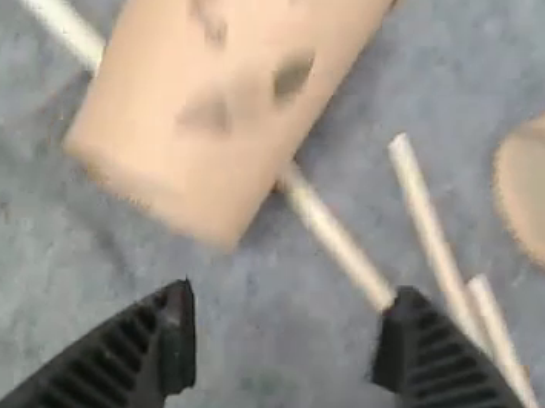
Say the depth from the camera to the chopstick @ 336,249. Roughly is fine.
That's 25cm.
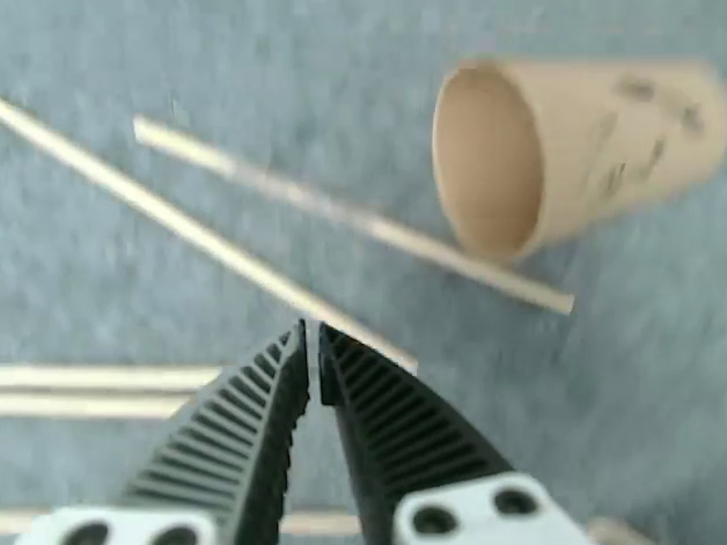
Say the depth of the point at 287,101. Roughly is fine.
That's 23cm.
